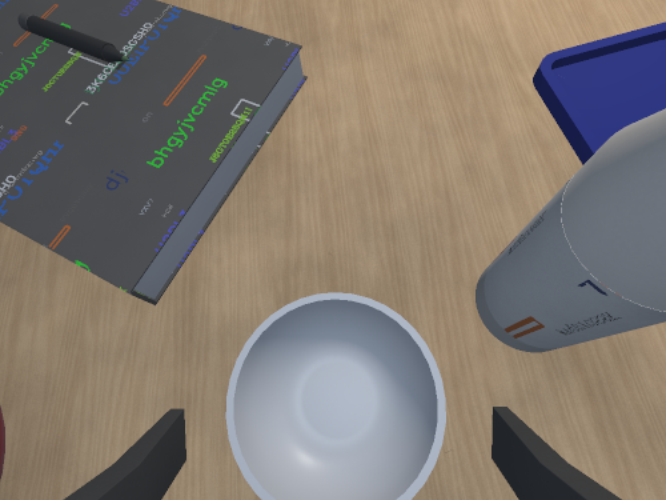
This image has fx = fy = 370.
The bottle near (592, 250) is how far from the camera in mm? Reply in plain English. -> 92 mm or so.
Taking depth into account, what's the distance between the pen near (71, 38) and the book near (127, 128) in mm? Reply in plain English. -> About 75 mm.
Distance from camera: which is greater, the book near (127, 128) or the bowl near (336, 406)? Reply in plain English. -> It would be the book.
The surface at (640, 380) from the tray near (608, 84), distance in mm? Reply in plain English. -> Roughly 164 mm in a straight line.
Does the pen near (71, 38) lie farther from the camera than the surface at (261, 431)? -> yes
Camera-wise, the tray near (608, 84) or the surface at (445, 291), which is closer? Reply in plain English. -> The surface at (445, 291), by the look of it.
Is the surface at (640, 380) or is the surface at (341, 152) the farther one from the camera? Reply in plain English. -> The surface at (341, 152) is further.
